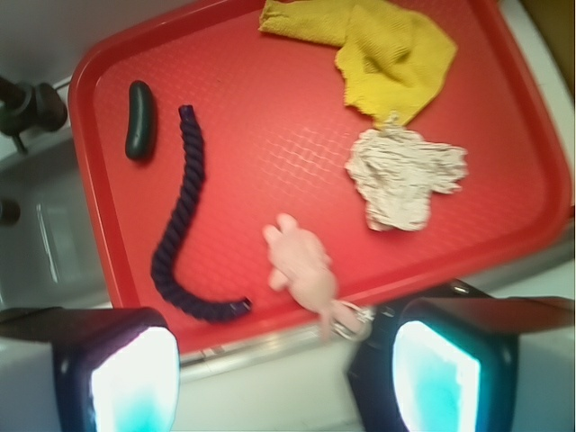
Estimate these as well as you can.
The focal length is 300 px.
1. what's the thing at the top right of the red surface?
a yellow cloth
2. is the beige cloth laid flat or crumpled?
the beige cloth is crumpled up.
3. I'd like the distance from the camera to the plush toy at pixel (301, 261). Tell me briefly.
24.5 centimeters or so.
4. Work out how far the point at pixel (139, 120) is from the camera's viewpoint. Tell me briefly.
27.0 centimeters from the camera.
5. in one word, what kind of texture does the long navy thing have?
twisted
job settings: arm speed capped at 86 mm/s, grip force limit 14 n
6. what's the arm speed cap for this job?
86 mm/s
